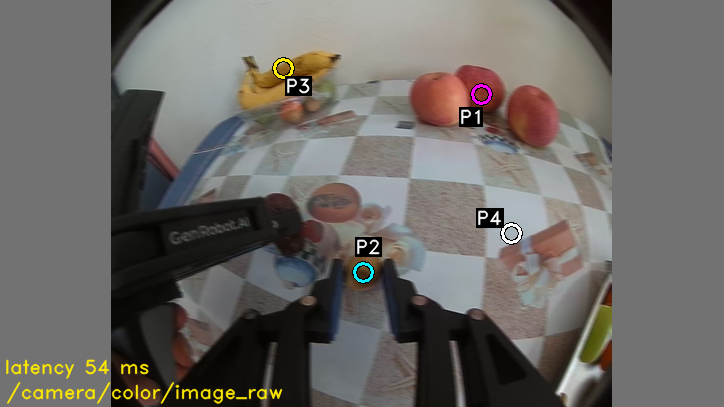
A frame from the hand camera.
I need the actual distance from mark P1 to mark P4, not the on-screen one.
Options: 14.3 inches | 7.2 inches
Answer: 7.2 inches
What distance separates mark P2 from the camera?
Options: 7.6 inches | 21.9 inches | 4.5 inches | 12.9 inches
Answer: 4.5 inches
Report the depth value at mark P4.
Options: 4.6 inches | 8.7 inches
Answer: 4.6 inches
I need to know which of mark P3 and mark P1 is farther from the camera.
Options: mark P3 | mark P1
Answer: mark P3
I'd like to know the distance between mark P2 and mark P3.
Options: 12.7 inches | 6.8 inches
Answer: 12.7 inches
